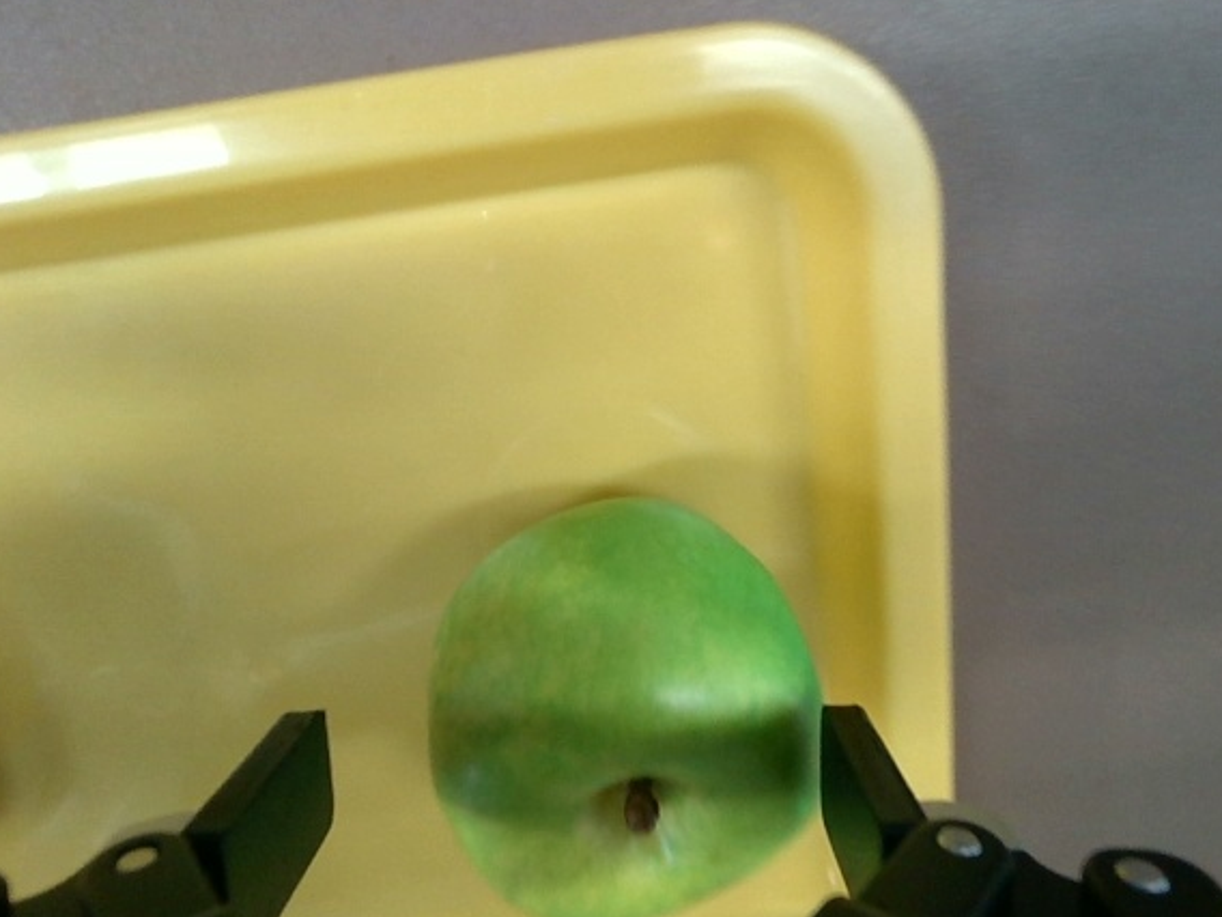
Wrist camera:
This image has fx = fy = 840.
Operator: Not the length, the width: how wide is the apple at x=624, y=739? (Use "missing" if it's out of view.)
Robot: Roughly 2.8 in.
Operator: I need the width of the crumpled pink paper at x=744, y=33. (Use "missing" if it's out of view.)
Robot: missing
